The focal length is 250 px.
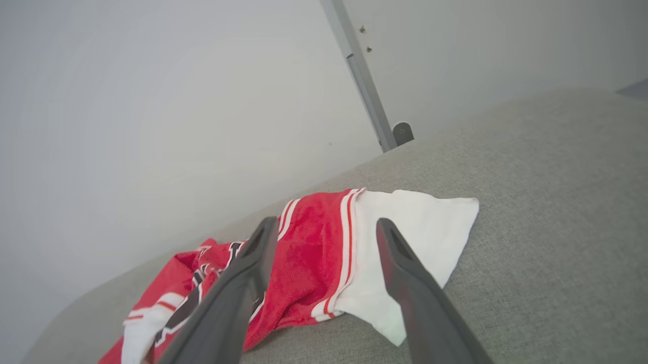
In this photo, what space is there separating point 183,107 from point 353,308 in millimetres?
495

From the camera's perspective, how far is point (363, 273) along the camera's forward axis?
0.659ft

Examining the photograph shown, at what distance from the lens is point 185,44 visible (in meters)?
0.431

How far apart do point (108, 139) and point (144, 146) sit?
7.1 cm

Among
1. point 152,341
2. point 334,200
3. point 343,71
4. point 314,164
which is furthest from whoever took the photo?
point 314,164

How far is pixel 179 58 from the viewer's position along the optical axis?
1.451 feet

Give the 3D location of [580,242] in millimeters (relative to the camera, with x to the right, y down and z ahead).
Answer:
(170, 39, 158)

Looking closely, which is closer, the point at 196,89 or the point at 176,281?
the point at 176,281

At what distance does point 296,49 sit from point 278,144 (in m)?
0.197

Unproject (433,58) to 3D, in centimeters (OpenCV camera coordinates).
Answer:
(23.9, -26.6, 53.2)

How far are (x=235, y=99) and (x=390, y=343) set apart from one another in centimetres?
47.6

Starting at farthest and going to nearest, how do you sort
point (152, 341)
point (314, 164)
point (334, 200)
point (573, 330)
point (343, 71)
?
point (314, 164)
point (343, 71)
point (334, 200)
point (152, 341)
point (573, 330)

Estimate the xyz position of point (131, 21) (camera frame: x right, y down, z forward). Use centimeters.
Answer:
(-31.9, -27.0, 40.4)

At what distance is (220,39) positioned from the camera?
430 millimetres

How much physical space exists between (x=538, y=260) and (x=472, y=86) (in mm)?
527

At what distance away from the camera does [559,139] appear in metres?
0.225

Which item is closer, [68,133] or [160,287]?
[160,287]

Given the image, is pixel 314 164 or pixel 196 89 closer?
pixel 196 89

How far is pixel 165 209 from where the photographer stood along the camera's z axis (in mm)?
637

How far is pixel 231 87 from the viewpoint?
1.569 ft

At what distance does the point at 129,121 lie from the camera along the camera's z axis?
1.633ft

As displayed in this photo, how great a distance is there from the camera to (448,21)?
49.2 centimetres

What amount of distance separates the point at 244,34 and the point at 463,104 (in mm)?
505
